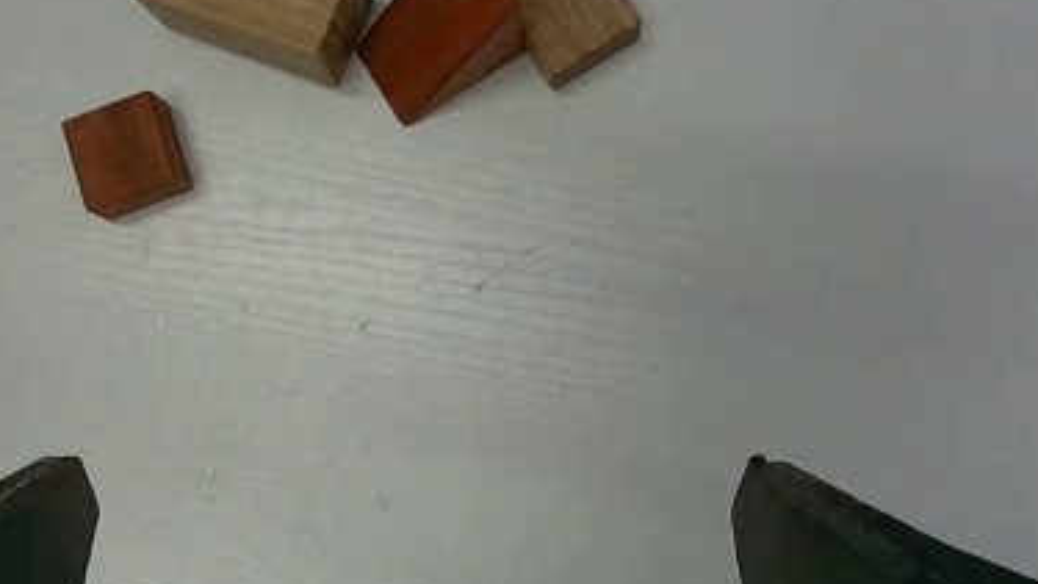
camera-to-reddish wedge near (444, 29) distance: 30 centimetres
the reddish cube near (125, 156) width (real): 3 centimetres
